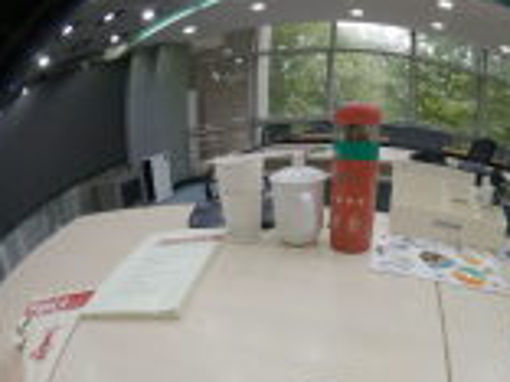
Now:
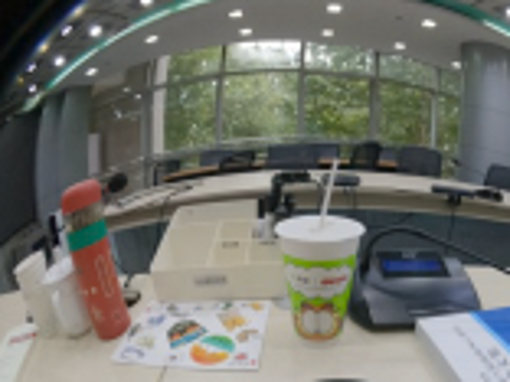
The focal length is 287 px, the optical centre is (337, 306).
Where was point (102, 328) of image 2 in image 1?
[351, 239]
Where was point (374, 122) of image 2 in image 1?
[481, 118]
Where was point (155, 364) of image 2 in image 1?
[425, 277]
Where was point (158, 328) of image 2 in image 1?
[406, 251]
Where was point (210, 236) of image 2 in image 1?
[439, 190]
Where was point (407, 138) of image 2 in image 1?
[506, 138]
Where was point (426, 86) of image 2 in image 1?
out of view
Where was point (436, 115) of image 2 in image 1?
out of view
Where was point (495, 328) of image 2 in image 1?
out of view
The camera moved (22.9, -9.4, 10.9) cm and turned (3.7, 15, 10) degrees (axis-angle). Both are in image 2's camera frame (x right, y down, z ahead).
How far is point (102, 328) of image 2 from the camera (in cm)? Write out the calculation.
In image 1: (351, 239)
Lens distortion: too large to triangulate
Depth ~ 29.6 cm
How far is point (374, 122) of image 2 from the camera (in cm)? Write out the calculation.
In image 1: (481, 118)
Lens distortion: too large to triangulate
Depth ~ 438.5 cm
